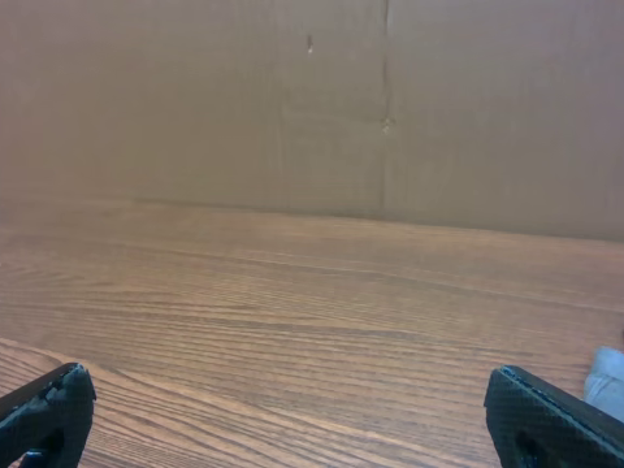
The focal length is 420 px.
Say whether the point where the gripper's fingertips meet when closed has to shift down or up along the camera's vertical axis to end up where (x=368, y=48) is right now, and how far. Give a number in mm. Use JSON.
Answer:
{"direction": "up", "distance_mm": 274}

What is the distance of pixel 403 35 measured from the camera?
1.739 ft

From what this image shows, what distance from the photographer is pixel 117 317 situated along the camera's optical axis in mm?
434

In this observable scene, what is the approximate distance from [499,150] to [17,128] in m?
0.834

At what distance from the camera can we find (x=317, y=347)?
387mm

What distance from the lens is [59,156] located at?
0.766 m

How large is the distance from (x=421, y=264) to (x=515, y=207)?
177mm

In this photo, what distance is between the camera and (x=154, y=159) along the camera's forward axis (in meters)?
0.710

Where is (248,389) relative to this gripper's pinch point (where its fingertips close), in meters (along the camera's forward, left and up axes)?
(0.247, 0.046, -0.092)

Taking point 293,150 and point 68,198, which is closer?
point 293,150

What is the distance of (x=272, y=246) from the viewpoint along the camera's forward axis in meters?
0.574

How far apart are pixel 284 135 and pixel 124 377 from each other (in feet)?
1.328

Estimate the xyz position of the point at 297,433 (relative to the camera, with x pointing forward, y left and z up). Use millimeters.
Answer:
(304, 11, -144)

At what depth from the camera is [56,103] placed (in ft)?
2.334

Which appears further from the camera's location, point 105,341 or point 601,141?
point 601,141

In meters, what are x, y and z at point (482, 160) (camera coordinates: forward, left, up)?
(0.574, -0.227, 0.098)

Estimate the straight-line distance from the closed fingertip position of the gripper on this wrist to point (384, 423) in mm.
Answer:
247

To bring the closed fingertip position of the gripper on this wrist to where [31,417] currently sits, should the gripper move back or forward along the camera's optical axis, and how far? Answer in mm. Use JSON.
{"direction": "back", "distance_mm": 24}

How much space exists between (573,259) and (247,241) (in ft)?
1.350

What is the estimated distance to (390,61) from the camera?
1.797ft

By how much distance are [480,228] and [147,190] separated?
1.825 feet

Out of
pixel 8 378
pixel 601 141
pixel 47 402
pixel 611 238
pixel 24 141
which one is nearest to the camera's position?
pixel 47 402

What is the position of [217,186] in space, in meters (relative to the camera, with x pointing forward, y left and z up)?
(0.699, 0.159, 0.080)

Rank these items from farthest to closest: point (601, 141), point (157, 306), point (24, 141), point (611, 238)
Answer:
point (24, 141) → point (611, 238) → point (601, 141) → point (157, 306)

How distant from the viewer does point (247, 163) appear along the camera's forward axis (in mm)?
666

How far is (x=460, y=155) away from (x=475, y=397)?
34.7 cm
